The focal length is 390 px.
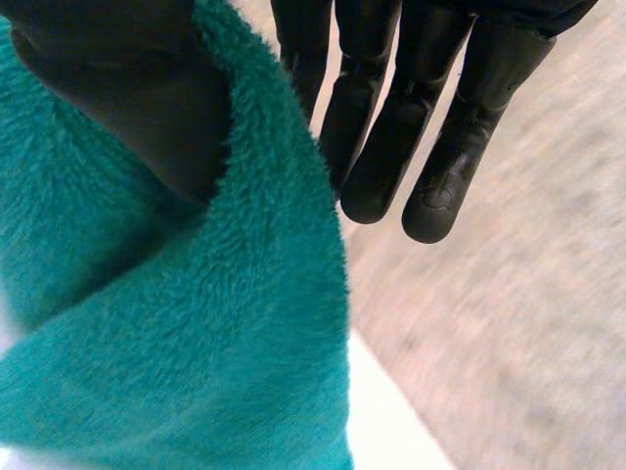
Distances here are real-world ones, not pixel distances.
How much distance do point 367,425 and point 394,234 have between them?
0.959 feet

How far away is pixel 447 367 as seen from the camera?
1.929 ft

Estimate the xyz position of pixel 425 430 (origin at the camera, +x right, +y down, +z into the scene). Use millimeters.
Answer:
(182, 311, 599)

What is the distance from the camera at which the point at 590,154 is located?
0.508m

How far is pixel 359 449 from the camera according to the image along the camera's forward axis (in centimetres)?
50.9

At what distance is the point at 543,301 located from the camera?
1.738ft

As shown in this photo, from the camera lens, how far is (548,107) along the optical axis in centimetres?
53.3

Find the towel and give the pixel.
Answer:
(197, 324)

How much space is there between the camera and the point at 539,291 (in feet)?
1.746

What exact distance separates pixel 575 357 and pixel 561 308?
6.5 centimetres

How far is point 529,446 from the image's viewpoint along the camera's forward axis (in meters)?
0.531

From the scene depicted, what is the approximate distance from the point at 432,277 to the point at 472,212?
0.380ft

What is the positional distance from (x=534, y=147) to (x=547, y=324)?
248mm

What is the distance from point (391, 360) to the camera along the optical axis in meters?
0.630

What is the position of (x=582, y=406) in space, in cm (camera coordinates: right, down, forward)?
(36.0, 23.1, 50.4)
